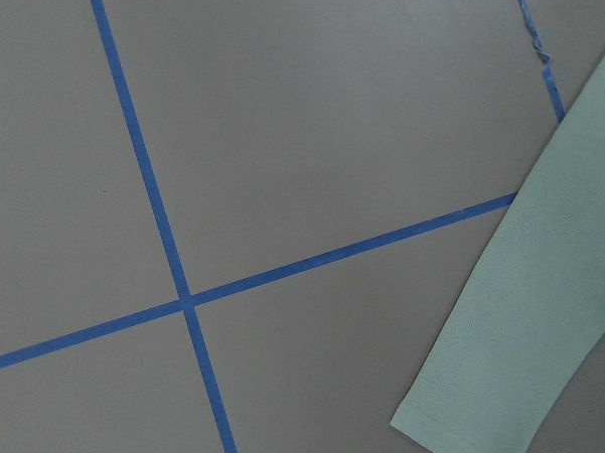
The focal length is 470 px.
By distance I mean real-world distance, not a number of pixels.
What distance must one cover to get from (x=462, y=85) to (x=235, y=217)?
0.256 metres

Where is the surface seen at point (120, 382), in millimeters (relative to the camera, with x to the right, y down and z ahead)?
(-153, 131, 391)

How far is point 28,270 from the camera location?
391 millimetres

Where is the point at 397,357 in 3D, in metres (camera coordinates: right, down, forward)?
(0.086, 0.119, 0.424)

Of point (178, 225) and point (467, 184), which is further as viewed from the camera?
point (467, 184)

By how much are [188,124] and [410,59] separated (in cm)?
22.0

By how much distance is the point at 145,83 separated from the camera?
42.0 cm

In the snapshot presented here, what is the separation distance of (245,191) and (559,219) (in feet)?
0.998

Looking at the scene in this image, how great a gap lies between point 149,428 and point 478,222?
34.8cm

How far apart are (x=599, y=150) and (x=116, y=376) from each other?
0.504 m

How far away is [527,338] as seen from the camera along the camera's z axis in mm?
440

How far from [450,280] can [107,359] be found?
312mm

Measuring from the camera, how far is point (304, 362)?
1.354ft

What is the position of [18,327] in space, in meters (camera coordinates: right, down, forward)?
(-0.236, 0.084, 0.386)

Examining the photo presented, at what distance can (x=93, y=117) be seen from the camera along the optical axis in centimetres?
41.1

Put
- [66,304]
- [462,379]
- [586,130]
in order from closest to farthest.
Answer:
1. [66,304]
2. [462,379]
3. [586,130]

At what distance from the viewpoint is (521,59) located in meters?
0.471

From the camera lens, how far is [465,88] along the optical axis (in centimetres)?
46.0

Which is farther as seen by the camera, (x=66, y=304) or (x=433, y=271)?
(x=433, y=271)

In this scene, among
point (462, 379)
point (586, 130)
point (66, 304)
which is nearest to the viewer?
point (66, 304)

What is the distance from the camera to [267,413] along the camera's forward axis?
0.404 metres

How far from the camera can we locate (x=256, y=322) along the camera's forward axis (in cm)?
41.1

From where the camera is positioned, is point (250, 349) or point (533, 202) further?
point (533, 202)
